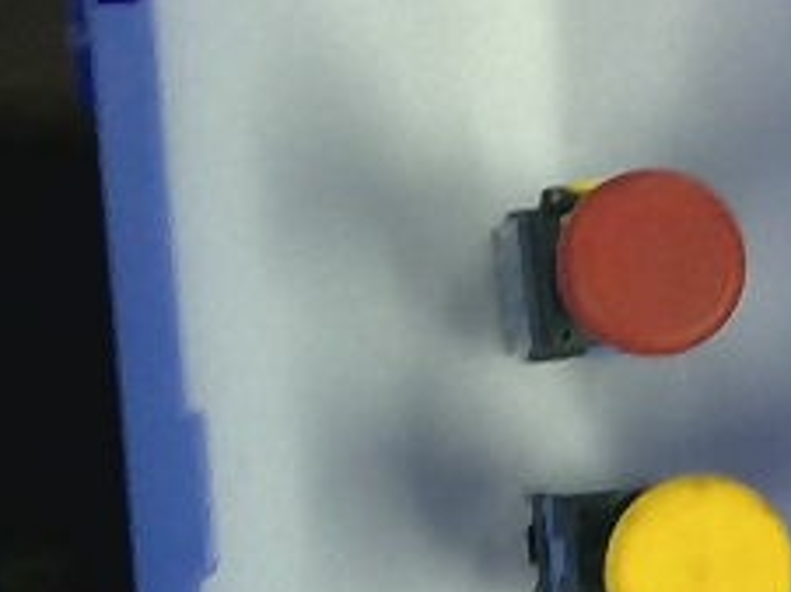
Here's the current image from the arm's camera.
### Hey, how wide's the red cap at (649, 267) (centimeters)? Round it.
4

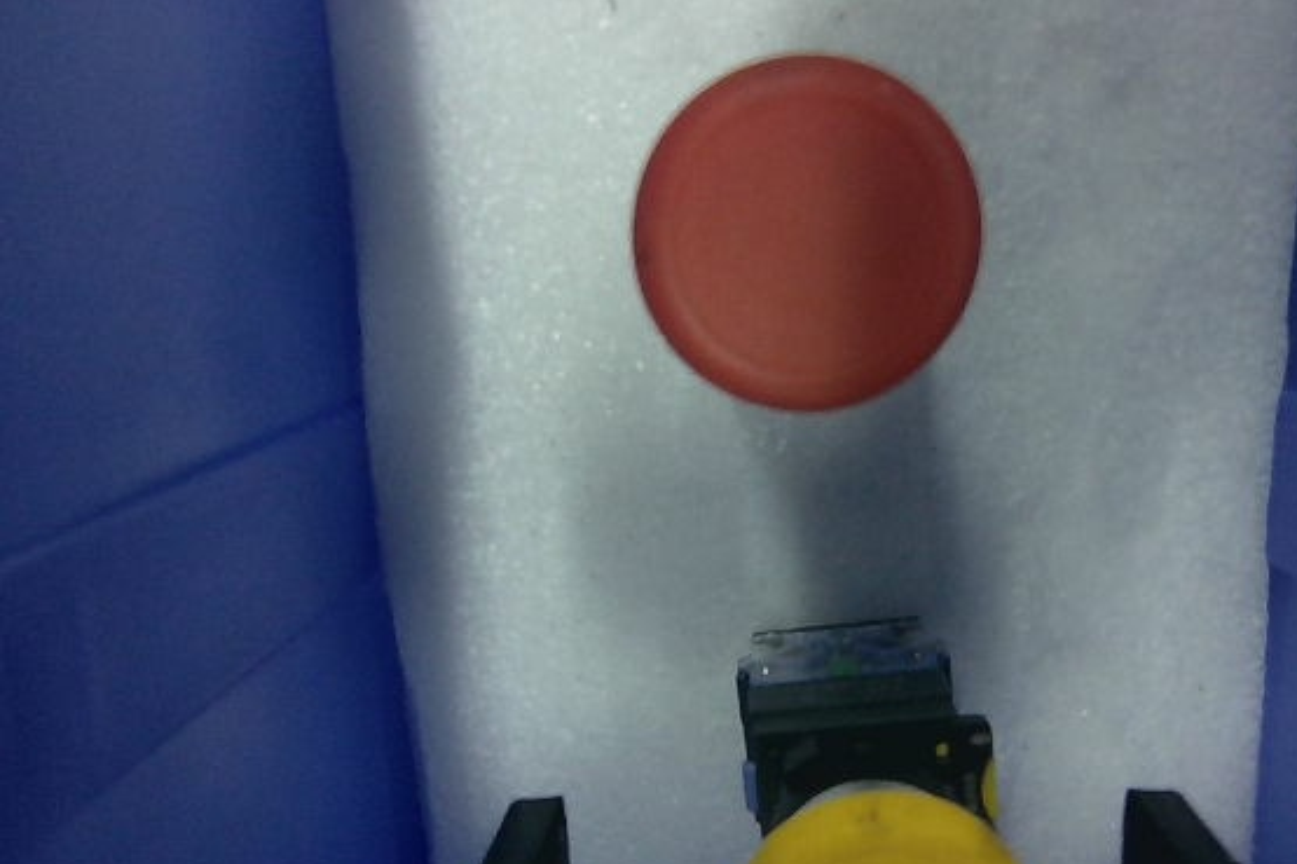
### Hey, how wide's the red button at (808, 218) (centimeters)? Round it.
4

